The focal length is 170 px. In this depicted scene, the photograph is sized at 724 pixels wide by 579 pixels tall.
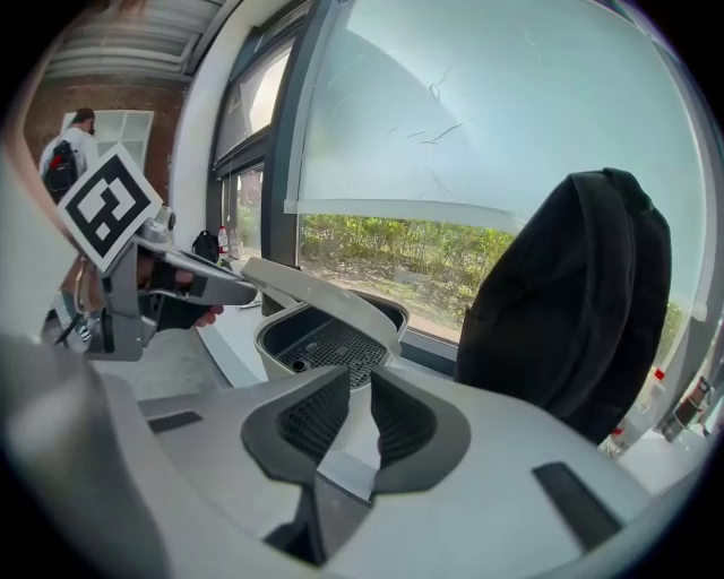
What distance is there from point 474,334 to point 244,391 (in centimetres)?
30.3

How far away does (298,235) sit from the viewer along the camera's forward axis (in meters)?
0.646

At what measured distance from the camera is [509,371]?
0.645 ft

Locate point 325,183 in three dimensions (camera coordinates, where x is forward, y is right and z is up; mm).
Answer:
(517, -121, 341)

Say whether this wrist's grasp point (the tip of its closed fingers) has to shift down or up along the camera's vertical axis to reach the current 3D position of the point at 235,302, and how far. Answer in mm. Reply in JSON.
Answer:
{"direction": "up", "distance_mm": 36}

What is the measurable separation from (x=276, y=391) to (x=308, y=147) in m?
0.737

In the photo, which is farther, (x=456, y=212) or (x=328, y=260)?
(x=328, y=260)

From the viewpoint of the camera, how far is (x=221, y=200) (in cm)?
96.6

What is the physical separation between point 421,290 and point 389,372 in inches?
16.81

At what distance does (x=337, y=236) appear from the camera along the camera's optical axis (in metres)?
0.577

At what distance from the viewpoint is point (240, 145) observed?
609mm

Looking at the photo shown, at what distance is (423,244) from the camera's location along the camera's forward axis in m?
0.448

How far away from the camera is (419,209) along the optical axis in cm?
39.7

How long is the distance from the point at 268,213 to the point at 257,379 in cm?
51.5

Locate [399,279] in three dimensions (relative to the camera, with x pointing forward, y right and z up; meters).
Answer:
(0.512, 0.118, 0.016)

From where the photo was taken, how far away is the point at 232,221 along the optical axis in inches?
38.79

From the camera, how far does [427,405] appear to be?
0.203 feet

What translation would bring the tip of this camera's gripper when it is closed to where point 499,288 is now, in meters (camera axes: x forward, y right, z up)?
(0.108, 0.214, 0.047)

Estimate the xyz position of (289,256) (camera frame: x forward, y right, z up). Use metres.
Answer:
(0.640, -0.286, 0.115)

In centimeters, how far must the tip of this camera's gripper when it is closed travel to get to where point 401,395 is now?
4.1

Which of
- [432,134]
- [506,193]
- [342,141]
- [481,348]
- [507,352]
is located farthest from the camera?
[342,141]

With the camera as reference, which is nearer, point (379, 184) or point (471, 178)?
point (471, 178)

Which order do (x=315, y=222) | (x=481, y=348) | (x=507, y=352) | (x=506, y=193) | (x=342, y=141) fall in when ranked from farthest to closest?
(x=315, y=222) → (x=342, y=141) → (x=506, y=193) → (x=481, y=348) → (x=507, y=352)

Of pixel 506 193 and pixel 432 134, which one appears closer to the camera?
pixel 506 193

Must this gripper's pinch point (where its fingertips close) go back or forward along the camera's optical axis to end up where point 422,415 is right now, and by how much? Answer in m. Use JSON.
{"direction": "back", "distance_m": 0.044}

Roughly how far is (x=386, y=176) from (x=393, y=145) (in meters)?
0.093

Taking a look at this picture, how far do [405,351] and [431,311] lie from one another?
144 millimetres
